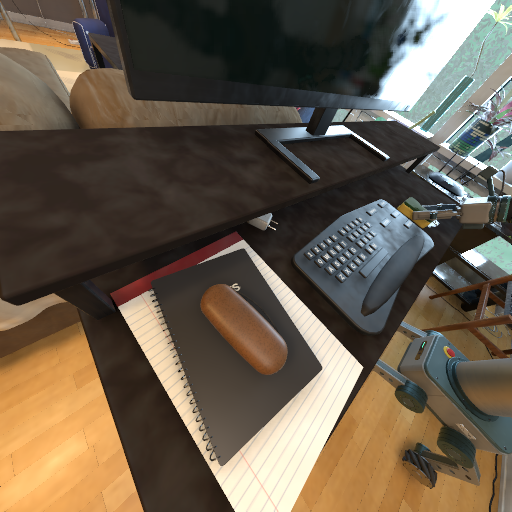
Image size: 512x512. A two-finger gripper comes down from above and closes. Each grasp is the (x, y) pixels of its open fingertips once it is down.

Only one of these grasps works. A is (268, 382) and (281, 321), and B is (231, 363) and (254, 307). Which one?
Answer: B

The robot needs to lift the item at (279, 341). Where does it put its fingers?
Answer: [[220, 351], [258, 309]]

